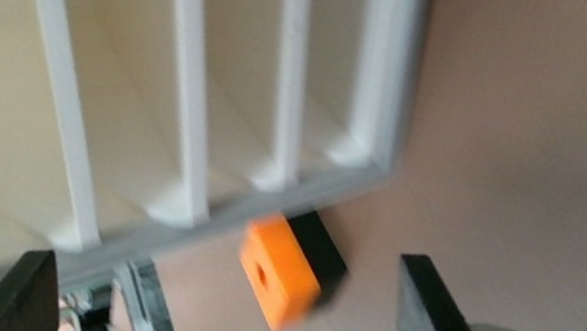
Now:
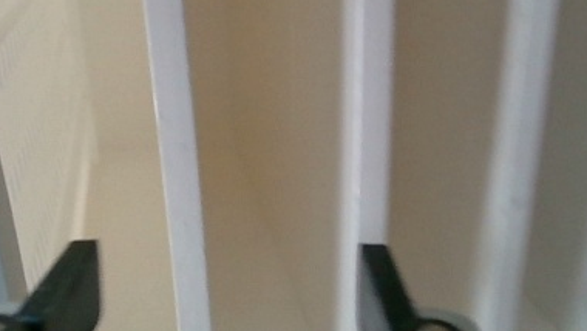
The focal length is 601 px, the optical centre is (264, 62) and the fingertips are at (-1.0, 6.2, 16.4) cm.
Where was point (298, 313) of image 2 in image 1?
[154, 134]
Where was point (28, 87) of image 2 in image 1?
out of view
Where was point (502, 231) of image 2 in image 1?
[289, 47]
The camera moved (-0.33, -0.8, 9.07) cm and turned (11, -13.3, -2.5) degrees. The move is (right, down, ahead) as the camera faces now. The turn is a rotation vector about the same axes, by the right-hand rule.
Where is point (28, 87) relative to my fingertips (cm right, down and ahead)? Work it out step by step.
Same point in image 1: out of view, so can't triangulate
Estimated depth ≈ 26.4 cm
Right of the camera = (x - centre x) * depth / focal length = (28 - 264) * 26.4 / 601 = -10.4 cm
Down from the camera = (y - centre y) * depth / focal length = (87 - 62) * 26.4 / 601 = 1.1 cm
From the fingertips = (right, down, depth) - fingertips = (-10.4, 1.1, 26.4) - (-1.0, 6.2, 16.4) = (-9.4, -5.1, 10.0) cm
Between the fingers? no
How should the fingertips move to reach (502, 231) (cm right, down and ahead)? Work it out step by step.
Same point in image 1: (289, 47)
Lens distortion: small
Without the rotation = (289, 47) rotated by (-11, 13.3, 2.5) degrees = (433, 170)
Shift in x = 433 - 502 = -69 px
Pixels from centre = 433 - 264 = 169 px
Depth = (focal length * move right - pixels from centre * move ahead) / shift = (601 * (-0.33) - 169 * 9.07) / (-69) = (-198.33 - 1532.83) / (-69) = -1731.16 / (-69) = 25.1 cm
Right of the camera = (x - centre x) * depth / focal length = (502 - 264) * 25.1 / 601 = 9.9 cm
Down from the camera = (y - centre y) * depth / focal length = (231 - 62) * 25.1 / 601 = 7.1 cm
From the fingertips = (right, down, depth) - fingertips = (9.9, 7.1, 25.1) - (-1.0, 6.2, 16.4) = (10.9, 0.9, 8.7) cm
Between the fingers? no
